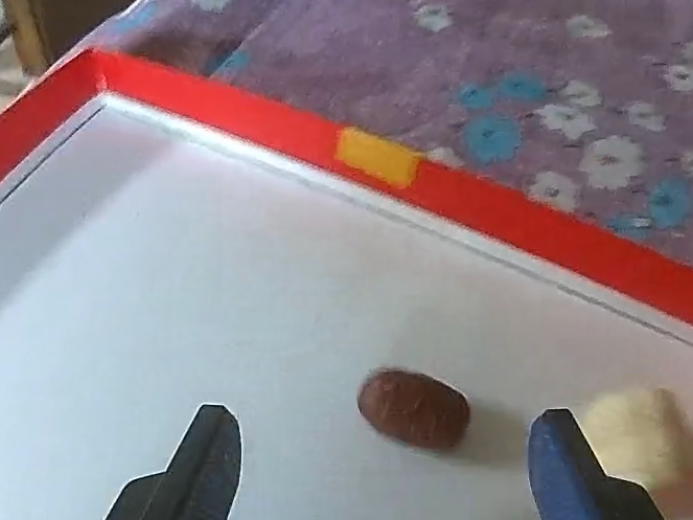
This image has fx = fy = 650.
Prompt: Imagine looking back at the camera from the far side of the scene. Would the dark red date be on your left or right compared to the pale cream fruit seen at (637, 425)?
Response: Right

Prompt: Imagine a barrier running down the right edge of the frame. Which would be nearer to it sideways, the pale cream fruit seen at (637, 425) or the dark red date?
Response: The pale cream fruit

Prompt: Would a small pan to the left move the red-rimmed white tray seen at (224, 116) closer to the edge of the picture?
Response: No

